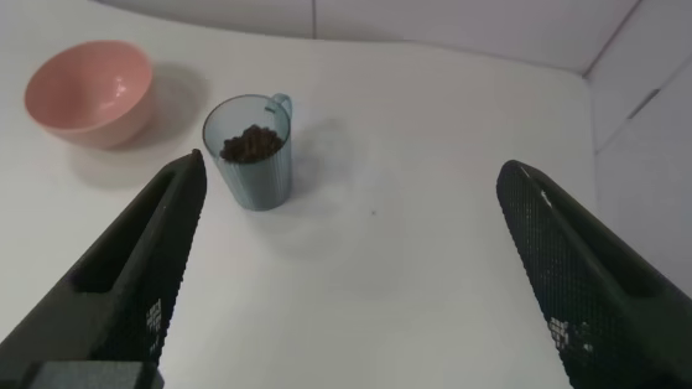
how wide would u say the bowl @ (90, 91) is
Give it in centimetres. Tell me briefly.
The bowl @ (90, 91) is roughly 14.6 cm across.
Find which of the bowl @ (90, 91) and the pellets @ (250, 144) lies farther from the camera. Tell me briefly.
As for the bowl @ (90, 91) and the pellets @ (250, 144), the farther away is the bowl.
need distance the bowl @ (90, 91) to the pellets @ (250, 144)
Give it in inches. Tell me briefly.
distance from the bowl @ (90, 91) to the pellets @ (250, 144) is roughly 10.3 in
